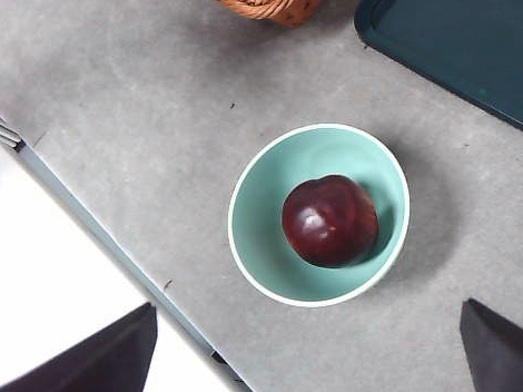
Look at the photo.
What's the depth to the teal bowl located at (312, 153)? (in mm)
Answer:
355 millimetres.
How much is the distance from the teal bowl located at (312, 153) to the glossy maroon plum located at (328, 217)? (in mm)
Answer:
70 millimetres.
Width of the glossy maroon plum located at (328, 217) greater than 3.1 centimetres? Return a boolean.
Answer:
True
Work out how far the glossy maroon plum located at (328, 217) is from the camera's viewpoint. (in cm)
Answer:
30.1 centimetres.
